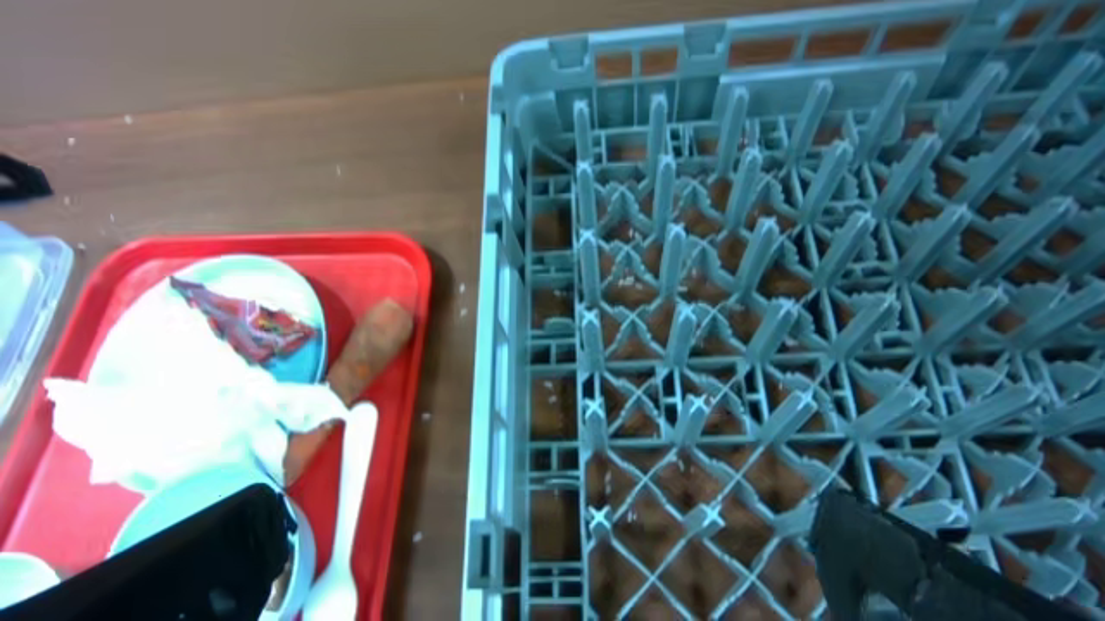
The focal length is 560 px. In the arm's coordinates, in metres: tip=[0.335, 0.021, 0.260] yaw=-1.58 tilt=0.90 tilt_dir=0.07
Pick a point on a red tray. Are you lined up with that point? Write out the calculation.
Red tray: pixel (389, 259)
Where the gripper would land if lowered vertically: (592, 571)
Gap right in the image ≈ -0.157 m
Gap up in the image ≈ 0.227 m
Image right, in the arm's axes = (cos(yaw), sin(yaw)) = (cos(-1.58), sin(-1.58)) = (-0.009, -1.000)
Image up, in the arm's axes = (-sin(yaw), cos(yaw)) = (1.000, -0.009)
Move = gap right × image right + gap up × image up = -0.157 × (-0.009, -1.000) + 0.227 × (1.000, -0.009) = (0.228, 0.155) m
Target = tip + move = (0.335, 0.021) + (0.228, 0.155) = (0.563, 0.176) m
Distance to move = √(0.228² + 0.155²) = 0.276 m
Lined up (within 0.02 m)? 0.276 ≥ 0.02, so no
